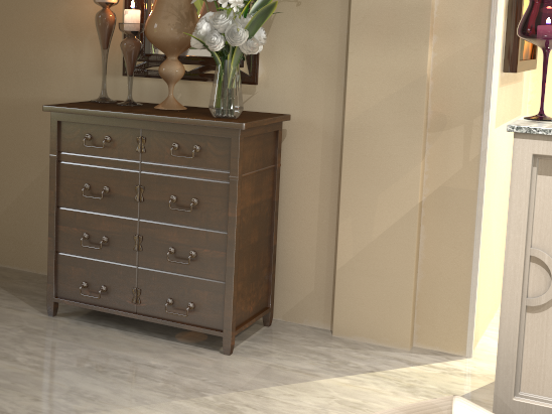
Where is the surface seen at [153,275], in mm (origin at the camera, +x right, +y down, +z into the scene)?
(-438, 244, 3199)

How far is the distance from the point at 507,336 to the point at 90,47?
201cm

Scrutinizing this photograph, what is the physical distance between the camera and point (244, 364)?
3.06 m

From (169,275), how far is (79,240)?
396 millimetres

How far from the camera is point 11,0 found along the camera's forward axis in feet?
12.4

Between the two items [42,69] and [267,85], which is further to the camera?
[42,69]

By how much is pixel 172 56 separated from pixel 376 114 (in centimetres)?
78

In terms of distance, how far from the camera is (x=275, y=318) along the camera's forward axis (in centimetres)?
354

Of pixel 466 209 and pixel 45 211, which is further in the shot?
pixel 45 211

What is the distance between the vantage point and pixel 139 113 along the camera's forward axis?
3100mm

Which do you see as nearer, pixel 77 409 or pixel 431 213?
pixel 77 409

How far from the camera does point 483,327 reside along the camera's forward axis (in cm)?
349

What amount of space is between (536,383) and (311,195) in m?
1.04

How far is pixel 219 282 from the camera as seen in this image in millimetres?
3104

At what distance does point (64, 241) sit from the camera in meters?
3.33

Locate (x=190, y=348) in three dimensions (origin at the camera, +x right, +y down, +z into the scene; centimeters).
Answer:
(-30, 49, 317)

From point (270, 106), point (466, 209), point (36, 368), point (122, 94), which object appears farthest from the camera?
point (122, 94)

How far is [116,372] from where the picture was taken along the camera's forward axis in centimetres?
291

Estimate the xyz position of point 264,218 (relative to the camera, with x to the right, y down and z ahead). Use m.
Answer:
(-0.04, 0.04, 3.29)

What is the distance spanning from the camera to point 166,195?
3128 mm

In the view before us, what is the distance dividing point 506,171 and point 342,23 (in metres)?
0.95

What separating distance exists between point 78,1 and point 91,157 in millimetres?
821

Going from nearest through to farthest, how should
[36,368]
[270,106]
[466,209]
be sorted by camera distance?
[36,368] → [466,209] → [270,106]
